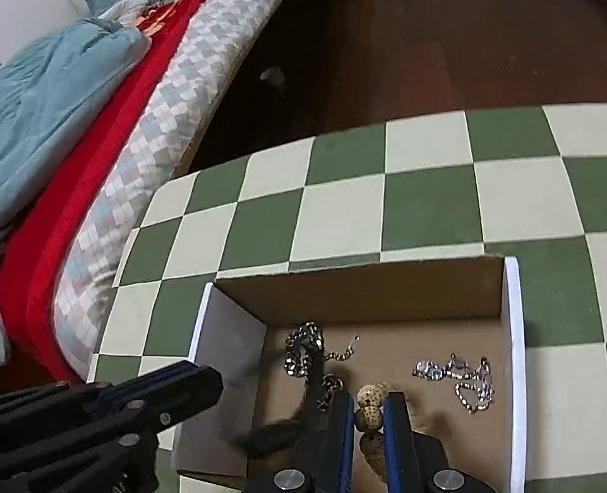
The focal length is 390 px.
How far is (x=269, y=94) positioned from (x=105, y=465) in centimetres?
148.7

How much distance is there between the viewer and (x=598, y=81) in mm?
839

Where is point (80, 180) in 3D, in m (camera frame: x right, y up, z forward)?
(-0.355, 0.115, 0.541)

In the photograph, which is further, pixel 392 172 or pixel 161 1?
pixel 161 1

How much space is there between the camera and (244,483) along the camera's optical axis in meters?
0.208

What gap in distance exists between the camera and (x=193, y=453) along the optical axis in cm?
19.9

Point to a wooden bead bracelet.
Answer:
(371, 403)

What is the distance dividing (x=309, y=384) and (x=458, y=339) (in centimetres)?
10.4

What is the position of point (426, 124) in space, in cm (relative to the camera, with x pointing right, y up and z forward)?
(11.1, 11.8, 34.3)

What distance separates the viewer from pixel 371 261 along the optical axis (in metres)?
0.287

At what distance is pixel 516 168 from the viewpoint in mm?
276

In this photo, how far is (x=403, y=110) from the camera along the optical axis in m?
1.057

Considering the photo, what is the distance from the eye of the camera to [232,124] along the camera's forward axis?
140.2 cm

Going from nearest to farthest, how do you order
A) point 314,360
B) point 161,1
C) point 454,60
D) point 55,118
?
point 314,360 < point 55,118 < point 454,60 < point 161,1

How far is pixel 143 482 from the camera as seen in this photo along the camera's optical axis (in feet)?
0.302

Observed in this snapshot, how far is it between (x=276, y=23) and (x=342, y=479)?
7.369 feet

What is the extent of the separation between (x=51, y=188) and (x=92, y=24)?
572mm

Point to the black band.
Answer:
[273,437]

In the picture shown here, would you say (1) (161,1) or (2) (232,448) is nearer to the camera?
(2) (232,448)

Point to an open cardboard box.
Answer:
[516,380]
